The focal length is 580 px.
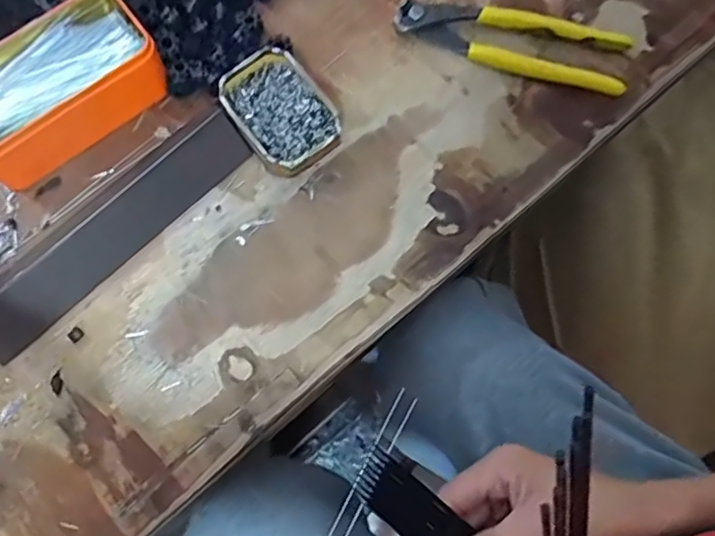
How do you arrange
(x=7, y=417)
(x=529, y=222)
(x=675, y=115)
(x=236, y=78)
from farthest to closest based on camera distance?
(x=529, y=222) > (x=675, y=115) > (x=236, y=78) > (x=7, y=417)

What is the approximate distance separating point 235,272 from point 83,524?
7.10 inches

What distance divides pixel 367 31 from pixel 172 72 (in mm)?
147

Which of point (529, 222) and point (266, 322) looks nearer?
point (266, 322)

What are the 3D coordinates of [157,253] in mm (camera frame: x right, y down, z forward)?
(-137, -10, 389)

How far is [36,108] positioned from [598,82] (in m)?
0.386

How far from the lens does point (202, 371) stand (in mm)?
369

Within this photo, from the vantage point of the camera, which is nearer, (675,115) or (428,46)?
(428,46)

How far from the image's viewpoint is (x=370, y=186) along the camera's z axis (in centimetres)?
40.6

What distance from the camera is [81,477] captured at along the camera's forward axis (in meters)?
0.347

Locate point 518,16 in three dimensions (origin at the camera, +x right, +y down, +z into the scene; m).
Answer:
(0.112, -0.177, 0.419)

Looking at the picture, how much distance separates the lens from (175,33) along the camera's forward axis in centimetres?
41.1

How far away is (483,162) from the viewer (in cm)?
40.6

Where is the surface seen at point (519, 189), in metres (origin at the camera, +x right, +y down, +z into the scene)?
(0.109, -0.053, 0.405)

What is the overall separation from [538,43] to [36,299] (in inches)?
15.37

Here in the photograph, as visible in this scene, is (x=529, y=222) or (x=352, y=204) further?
(x=529, y=222)

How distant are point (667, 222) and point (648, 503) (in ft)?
1.586

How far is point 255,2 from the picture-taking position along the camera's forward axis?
1.424 ft

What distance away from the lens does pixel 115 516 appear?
341mm

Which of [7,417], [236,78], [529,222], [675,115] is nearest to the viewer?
[7,417]

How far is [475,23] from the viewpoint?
42.4cm

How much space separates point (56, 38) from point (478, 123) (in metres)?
0.305

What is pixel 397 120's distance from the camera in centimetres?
41.8
